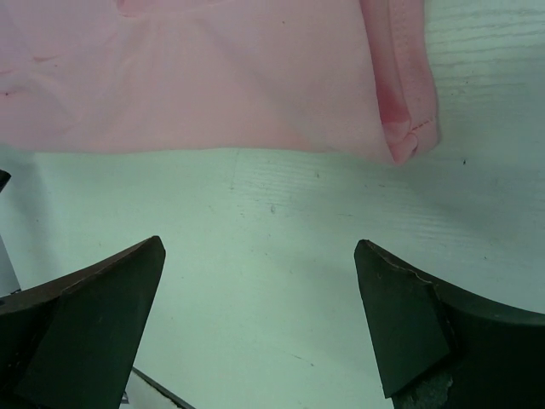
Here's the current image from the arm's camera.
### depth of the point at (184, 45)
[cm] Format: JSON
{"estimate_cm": 24.2}

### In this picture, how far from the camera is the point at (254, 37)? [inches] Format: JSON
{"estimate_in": 8.1}

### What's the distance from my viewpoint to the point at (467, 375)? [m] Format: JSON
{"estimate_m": 0.068}

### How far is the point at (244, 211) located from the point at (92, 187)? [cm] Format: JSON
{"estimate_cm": 23.6}

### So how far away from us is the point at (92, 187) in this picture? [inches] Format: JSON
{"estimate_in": 15.5}

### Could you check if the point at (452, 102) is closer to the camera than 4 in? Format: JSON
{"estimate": false}

